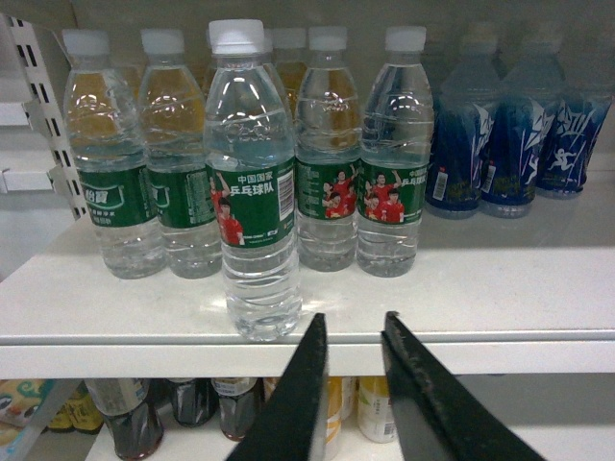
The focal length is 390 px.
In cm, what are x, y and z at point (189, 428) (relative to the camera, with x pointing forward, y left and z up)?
(55.8, 18.1, -27.8)

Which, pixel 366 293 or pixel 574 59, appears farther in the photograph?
pixel 574 59

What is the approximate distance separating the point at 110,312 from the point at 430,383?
0.350 m

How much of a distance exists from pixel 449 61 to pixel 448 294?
28.3 cm

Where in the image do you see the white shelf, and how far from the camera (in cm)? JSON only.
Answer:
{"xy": [461, 287], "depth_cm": 37.7}

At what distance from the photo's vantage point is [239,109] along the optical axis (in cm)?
23.4

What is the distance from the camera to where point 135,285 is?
0.386m

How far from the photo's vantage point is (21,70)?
0.530 metres

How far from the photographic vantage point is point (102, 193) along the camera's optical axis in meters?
0.345

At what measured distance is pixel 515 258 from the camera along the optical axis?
0.423 metres

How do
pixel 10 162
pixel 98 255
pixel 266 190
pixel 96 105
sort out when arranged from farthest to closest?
pixel 10 162 → pixel 98 255 → pixel 96 105 → pixel 266 190

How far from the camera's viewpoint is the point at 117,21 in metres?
0.499

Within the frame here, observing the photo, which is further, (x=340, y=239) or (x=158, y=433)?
(x=158, y=433)

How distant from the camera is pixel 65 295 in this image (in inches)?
14.67

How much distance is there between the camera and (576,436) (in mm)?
554

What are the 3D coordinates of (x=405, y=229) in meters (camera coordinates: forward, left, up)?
(0.363, -0.086, 0.010)

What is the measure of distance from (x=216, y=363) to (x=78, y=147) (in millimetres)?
221

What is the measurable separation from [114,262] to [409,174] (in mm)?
300
